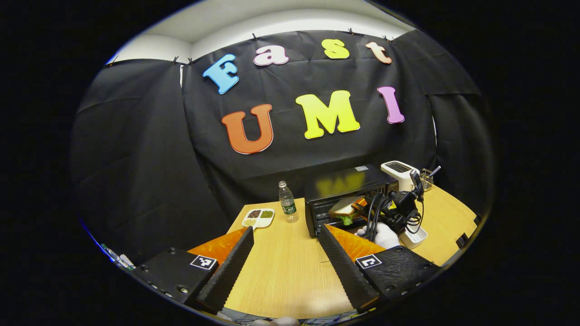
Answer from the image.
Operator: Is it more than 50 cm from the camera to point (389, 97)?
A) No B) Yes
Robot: B)
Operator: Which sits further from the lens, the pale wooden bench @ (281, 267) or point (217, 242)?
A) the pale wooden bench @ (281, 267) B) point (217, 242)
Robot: A)
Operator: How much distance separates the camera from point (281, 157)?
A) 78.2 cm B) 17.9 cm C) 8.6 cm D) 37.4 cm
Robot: A)
